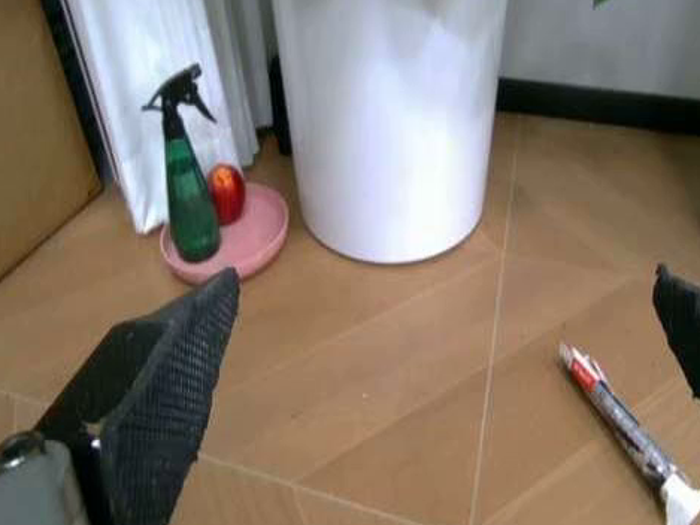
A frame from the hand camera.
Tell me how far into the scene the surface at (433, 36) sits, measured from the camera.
63.0 cm
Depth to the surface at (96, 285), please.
82.8 cm
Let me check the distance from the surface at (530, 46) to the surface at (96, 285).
94.7 cm
